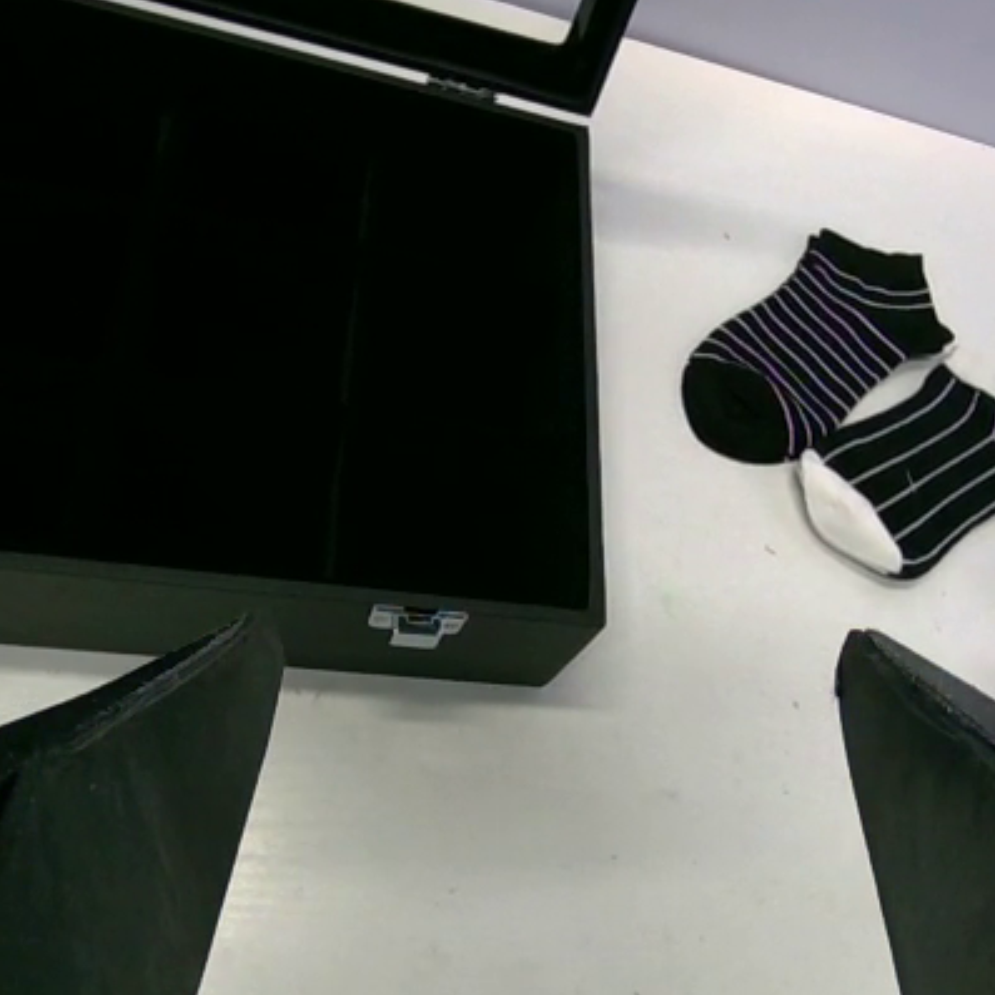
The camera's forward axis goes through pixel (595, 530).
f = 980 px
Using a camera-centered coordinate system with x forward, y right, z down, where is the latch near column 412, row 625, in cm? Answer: (32.8, -6.1, 3.2)
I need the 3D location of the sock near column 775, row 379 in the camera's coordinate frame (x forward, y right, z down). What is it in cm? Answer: (51.0, 9.4, -7.8)
